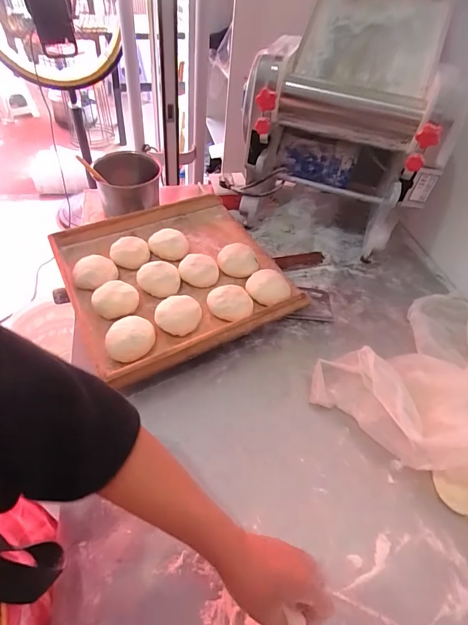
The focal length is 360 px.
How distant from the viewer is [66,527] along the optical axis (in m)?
0.457

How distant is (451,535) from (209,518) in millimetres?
360

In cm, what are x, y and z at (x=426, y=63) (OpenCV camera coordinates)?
(35.6, -46.2, 66.6)

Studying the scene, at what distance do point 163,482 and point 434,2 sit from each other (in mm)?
1026

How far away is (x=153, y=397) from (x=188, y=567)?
0.224 metres

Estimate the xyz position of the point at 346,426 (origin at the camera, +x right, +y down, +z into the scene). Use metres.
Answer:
(0.173, 0.175, 0.572)

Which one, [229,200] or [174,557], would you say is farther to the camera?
[229,200]

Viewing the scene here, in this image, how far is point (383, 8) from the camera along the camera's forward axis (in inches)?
29.03

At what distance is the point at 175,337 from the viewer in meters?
0.607

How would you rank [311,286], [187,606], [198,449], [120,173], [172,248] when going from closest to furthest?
[187,606]
[198,449]
[172,248]
[311,286]
[120,173]

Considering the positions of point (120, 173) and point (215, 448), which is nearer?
point (215, 448)

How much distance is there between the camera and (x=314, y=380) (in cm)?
58.9

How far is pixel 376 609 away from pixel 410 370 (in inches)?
12.46

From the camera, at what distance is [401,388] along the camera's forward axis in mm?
564

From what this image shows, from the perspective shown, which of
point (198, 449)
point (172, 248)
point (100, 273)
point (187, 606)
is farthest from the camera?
point (172, 248)

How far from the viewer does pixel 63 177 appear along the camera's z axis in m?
2.117

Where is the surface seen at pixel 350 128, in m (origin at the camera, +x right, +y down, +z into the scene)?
(0.217, -0.343, 0.666)

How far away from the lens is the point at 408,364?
0.601m

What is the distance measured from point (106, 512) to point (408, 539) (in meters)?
0.392

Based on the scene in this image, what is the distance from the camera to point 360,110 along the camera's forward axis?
63.3cm

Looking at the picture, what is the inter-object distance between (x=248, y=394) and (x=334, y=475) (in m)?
0.169

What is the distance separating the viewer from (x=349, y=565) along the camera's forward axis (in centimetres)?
46.4

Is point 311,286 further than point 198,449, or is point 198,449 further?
point 311,286
